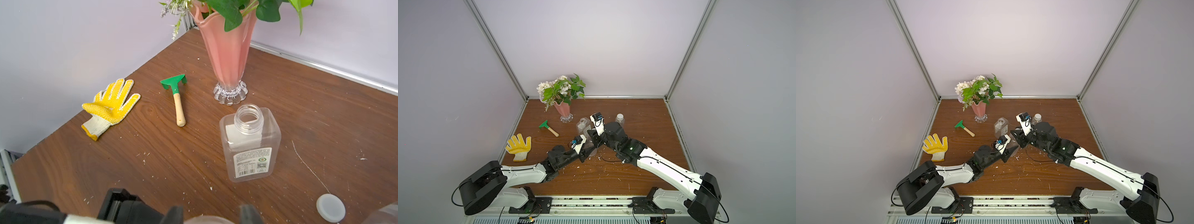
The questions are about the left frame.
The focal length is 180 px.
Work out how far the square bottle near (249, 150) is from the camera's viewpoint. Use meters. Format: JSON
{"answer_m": 0.281}

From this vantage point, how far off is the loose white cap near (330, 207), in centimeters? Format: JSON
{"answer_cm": 31.6}

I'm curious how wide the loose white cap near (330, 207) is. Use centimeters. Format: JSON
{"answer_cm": 4.5}

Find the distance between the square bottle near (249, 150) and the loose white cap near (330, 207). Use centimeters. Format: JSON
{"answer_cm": 18.0}

